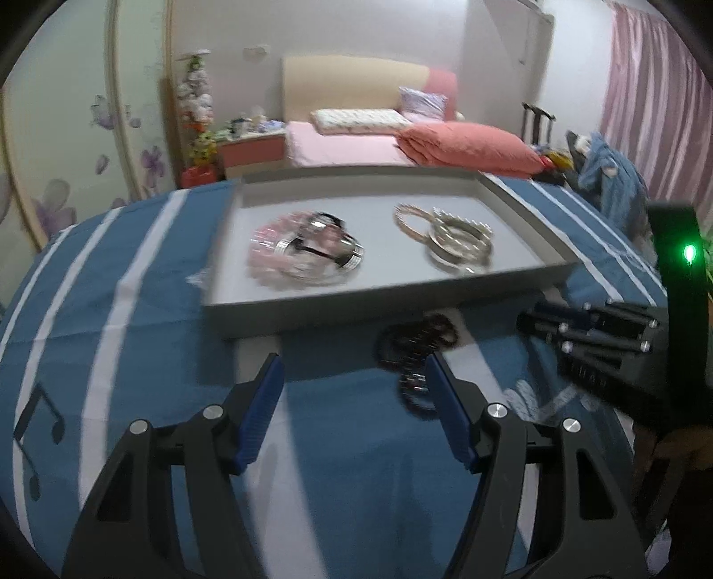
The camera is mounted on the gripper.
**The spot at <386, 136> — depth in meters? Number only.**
1.59

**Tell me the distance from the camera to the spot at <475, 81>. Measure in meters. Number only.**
1.83

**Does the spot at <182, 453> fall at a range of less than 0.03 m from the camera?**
No.

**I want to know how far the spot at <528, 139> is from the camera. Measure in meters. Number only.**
1.97

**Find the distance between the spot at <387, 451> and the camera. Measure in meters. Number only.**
0.12

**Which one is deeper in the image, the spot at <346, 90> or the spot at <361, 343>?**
spot at <346, 90>

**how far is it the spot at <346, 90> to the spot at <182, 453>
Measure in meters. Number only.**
2.26

